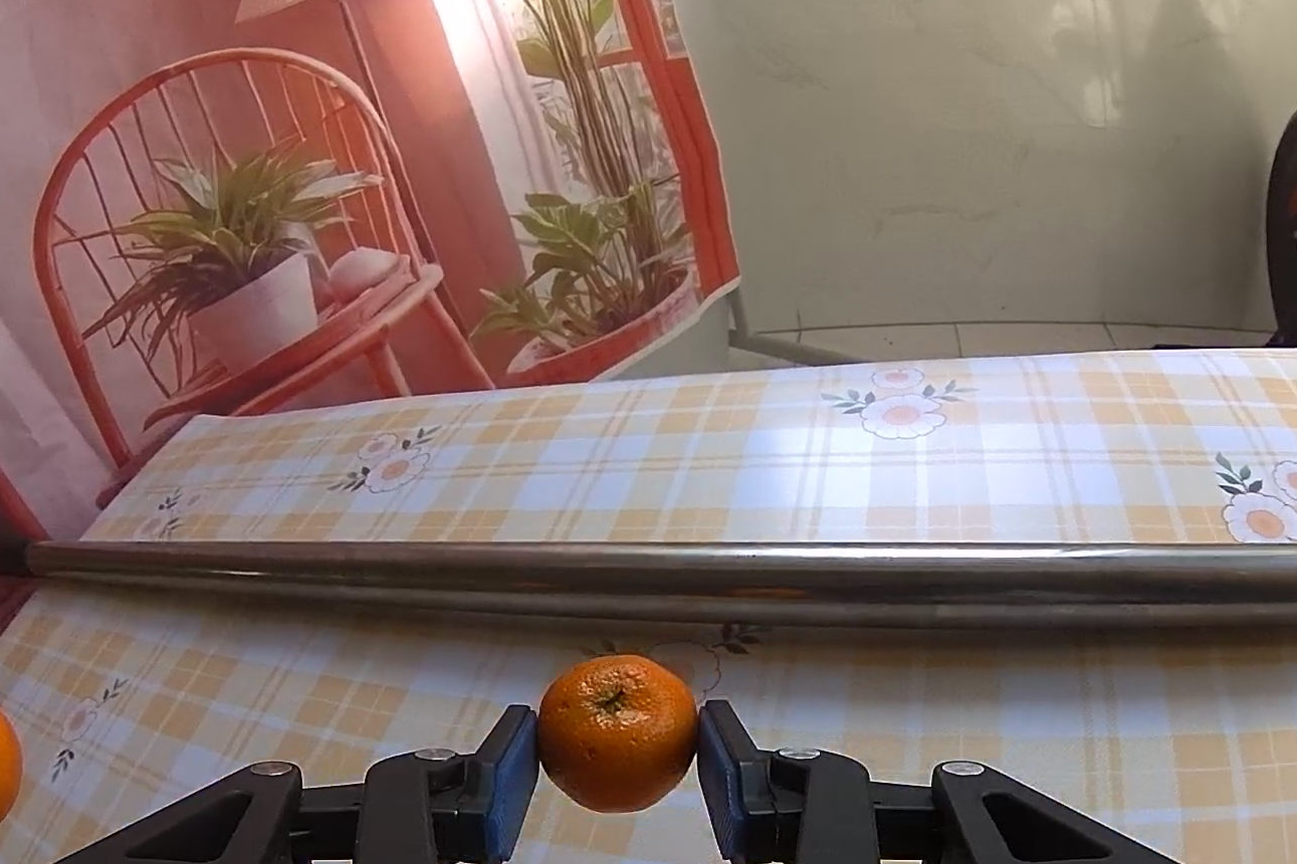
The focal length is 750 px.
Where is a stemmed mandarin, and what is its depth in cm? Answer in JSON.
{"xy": [616, 732], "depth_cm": 13.1}
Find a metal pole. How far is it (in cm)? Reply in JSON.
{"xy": [753, 582], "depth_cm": 23.9}
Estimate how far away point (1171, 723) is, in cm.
17.6
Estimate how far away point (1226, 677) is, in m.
0.178
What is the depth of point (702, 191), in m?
1.038
